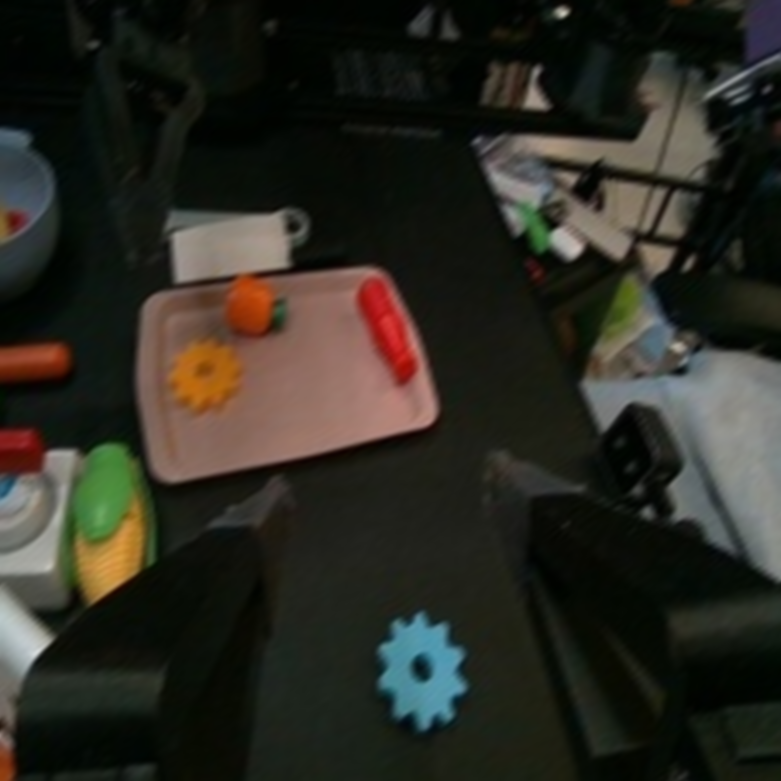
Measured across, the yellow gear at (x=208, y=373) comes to 5.3 centimetres.
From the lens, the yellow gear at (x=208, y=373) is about 43.4 centimetres away.
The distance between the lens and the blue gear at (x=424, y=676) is 33.0 centimetres.
